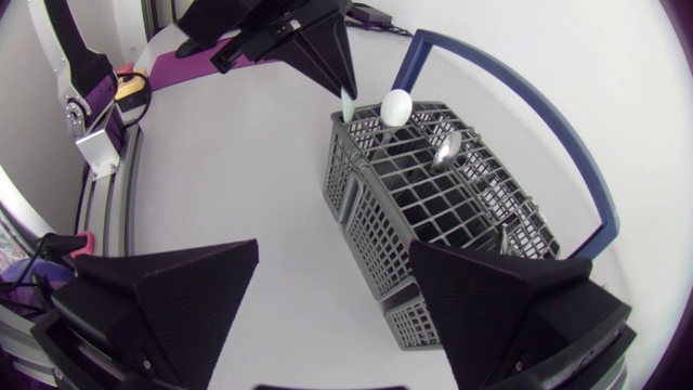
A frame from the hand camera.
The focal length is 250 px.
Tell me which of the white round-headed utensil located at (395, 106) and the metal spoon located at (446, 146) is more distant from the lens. the white round-headed utensil
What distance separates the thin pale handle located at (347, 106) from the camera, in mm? 199 mm
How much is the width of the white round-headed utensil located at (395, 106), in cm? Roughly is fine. 3 cm
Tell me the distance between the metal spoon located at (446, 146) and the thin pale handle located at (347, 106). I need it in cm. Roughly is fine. 9 cm
